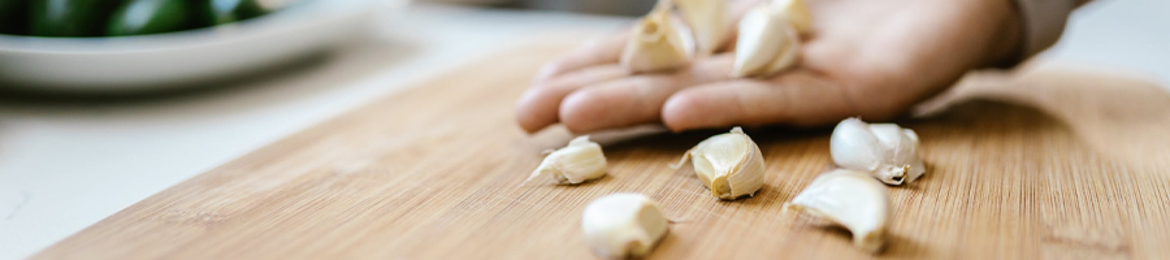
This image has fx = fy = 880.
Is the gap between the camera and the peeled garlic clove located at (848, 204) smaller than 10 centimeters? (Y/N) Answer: N.
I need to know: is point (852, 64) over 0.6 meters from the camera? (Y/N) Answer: N.
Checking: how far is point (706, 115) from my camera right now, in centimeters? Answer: It's 34.2 centimeters away.
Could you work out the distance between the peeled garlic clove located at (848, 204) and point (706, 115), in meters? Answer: That's roughly 0.093 meters.
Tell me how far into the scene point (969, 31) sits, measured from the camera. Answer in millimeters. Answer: That's 388 millimeters.
